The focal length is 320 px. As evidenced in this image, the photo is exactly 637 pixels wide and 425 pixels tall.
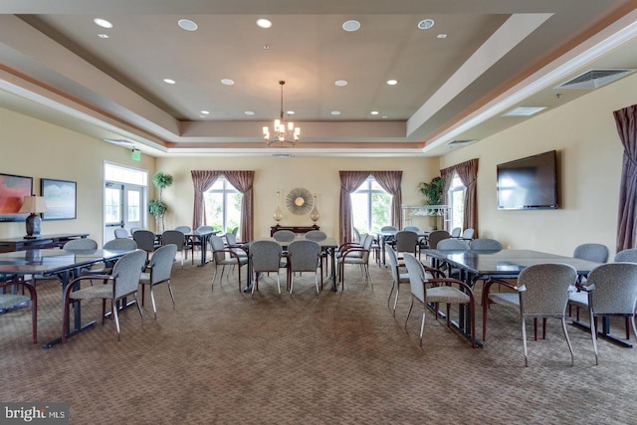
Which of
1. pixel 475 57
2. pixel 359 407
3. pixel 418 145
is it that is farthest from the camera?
pixel 418 145

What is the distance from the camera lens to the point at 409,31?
158 inches

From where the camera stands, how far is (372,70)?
513 cm

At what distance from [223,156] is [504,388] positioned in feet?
31.3

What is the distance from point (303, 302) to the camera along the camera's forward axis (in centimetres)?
452

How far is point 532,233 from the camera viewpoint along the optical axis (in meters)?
6.12

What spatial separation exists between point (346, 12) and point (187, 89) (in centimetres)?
395

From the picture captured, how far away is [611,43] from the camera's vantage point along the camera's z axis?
331 centimetres

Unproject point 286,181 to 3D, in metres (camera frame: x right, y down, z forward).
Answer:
(-1.04, -0.99, 10.37)

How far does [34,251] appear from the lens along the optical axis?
4320 millimetres

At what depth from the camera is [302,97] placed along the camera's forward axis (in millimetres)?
6367

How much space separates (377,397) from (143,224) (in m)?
9.73

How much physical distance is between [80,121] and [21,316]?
157 inches

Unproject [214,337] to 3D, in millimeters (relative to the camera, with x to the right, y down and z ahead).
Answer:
(-1056, 1273, 3273)

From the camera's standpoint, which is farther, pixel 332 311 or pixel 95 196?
pixel 95 196

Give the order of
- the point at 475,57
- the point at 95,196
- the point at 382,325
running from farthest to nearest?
the point at 95,196 > the point at 475,57 > the point at 382,325

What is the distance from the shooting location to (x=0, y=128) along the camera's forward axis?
555cm

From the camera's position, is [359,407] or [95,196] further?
[95,196]

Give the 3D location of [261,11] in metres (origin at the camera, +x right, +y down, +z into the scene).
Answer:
(-0.54, -1.91, 3.06)

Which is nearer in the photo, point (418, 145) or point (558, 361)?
point (558, 361)

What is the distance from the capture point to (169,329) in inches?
137

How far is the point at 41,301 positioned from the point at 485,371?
5.62 metres

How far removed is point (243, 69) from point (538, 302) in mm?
4900
